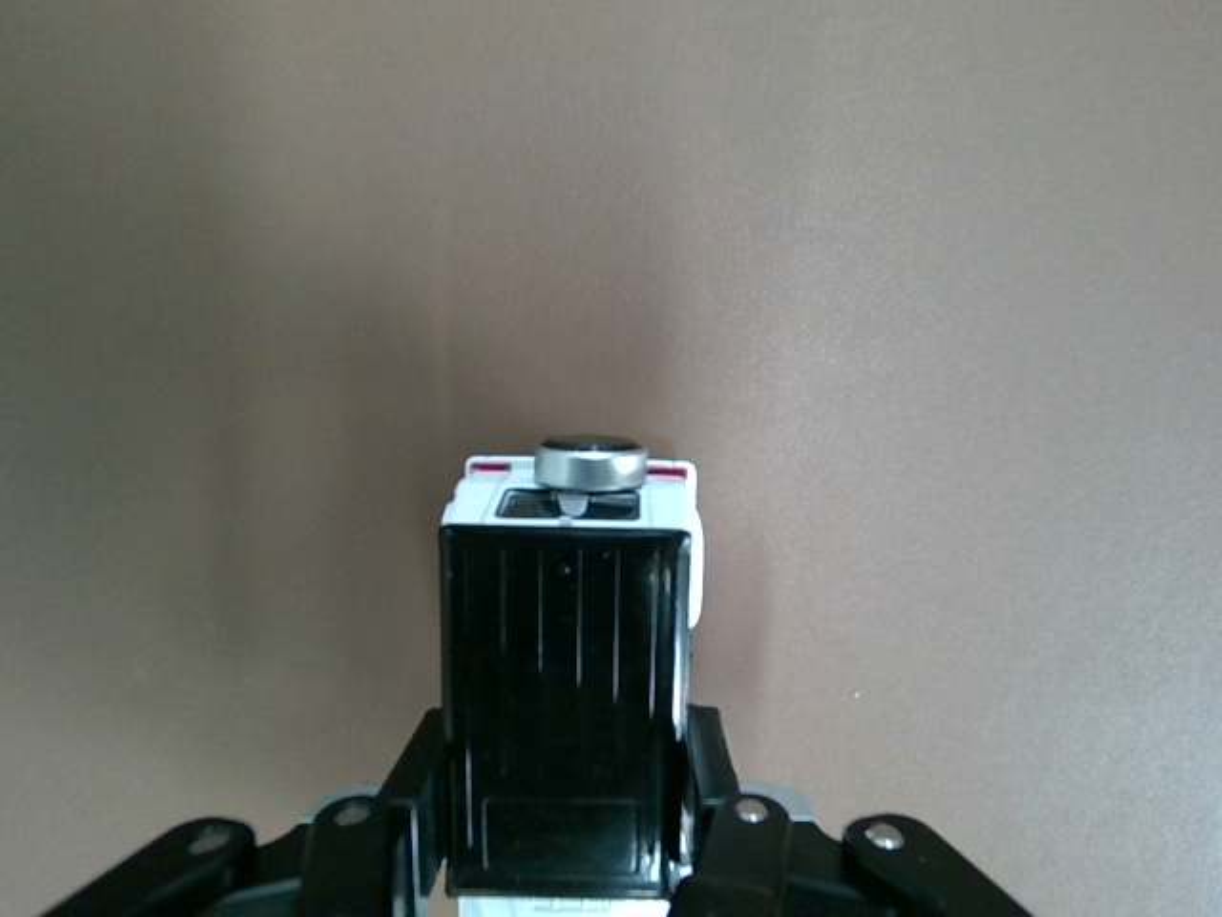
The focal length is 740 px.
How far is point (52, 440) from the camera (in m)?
0.17
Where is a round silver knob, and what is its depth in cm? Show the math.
Position in the image: (569, 463)
Edge pixels: (535, 464), (646, 464)
Span in the image = 646 - 535 = 111 px
Physical span ≈ 2.0 cm
Distance from the camera = focal length · physical span / span in the image = 740 · 2.0 / 111 = 13.3 cm
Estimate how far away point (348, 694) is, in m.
0.18
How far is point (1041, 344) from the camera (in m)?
0.16
